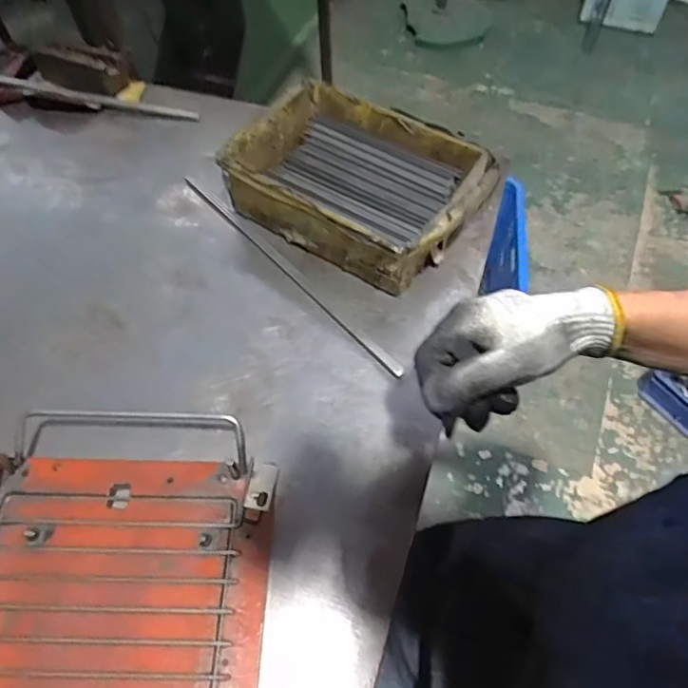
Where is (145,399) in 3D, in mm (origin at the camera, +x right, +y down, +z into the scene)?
(-176, 49, 481)

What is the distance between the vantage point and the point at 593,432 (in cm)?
121.1

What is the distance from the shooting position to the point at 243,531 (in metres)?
0.420

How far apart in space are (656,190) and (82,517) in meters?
1.710

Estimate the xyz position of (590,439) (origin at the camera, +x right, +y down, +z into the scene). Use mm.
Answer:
(547, 212, 1202)

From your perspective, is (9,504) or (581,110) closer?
(9,504)

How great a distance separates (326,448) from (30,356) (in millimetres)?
286

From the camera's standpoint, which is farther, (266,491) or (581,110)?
(581,110)

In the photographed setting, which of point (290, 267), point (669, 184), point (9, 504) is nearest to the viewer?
point (9, 504)

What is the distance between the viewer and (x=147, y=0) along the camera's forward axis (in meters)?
1.771

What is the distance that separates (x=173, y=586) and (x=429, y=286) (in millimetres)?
358

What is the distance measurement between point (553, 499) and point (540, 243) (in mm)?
715

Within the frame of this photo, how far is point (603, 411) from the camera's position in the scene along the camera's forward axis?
1.229 m

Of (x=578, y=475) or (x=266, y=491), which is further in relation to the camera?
(x=578, y=475)

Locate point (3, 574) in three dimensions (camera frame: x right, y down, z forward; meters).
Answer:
(-0.250, 0.169, 0.398)

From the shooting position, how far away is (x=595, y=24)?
7.132ft

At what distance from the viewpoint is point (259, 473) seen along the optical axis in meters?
0.427

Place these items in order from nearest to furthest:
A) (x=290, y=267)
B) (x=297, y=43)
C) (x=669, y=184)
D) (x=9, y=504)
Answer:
(x=9, y=504) → (x=290, y=267) → (x=669, y=184) → (x=297, y=43)

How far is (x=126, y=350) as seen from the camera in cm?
51.5

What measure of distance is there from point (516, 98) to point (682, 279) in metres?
0.788

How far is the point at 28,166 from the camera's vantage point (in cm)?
69.0

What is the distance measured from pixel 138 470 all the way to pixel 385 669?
330mm

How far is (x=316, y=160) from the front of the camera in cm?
61.6
